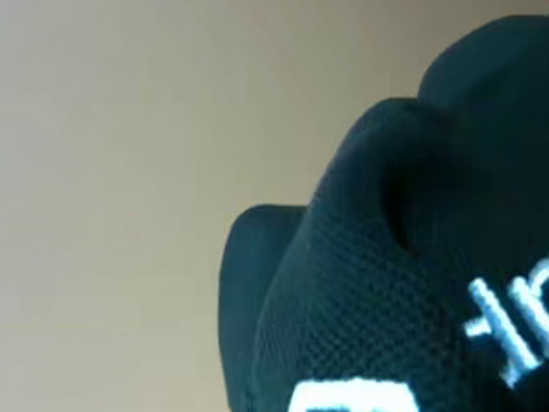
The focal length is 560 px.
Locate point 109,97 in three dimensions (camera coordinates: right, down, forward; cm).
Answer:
(-8.9, -6.0, 32.4)

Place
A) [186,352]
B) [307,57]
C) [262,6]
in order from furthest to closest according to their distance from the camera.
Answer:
[186,352]
[307,57]
[262,6]

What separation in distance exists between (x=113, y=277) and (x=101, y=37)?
0.17 meters

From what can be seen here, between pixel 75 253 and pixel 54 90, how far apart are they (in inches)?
4.37

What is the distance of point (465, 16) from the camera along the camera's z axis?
346mm

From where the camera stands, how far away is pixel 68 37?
301mm

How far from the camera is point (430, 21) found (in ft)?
1.12

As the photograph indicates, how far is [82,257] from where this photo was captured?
1.248 ft

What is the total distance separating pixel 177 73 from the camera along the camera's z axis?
0.33 meters

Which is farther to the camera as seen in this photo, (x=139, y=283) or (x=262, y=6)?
(x=139, y=283)

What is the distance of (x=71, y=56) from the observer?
0.31m

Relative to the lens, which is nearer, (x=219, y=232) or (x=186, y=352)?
(x=219, y=232)

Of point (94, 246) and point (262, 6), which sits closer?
point (262, 6)

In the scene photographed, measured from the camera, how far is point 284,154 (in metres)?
0.38

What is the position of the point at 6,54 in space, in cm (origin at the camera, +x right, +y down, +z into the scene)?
(-13.1, -7.6, 29.7)

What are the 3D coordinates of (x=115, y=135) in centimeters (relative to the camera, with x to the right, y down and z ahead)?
(-9.0, -4.1, 33.8)

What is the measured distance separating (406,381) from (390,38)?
317 millimetres

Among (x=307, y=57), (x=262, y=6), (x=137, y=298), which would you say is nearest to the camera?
(x=262, y=6)

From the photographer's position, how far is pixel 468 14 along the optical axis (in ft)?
1.13

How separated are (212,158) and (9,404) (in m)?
0.24

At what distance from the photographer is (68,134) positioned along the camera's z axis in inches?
13.00

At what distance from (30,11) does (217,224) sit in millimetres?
169

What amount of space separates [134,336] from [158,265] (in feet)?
0.22
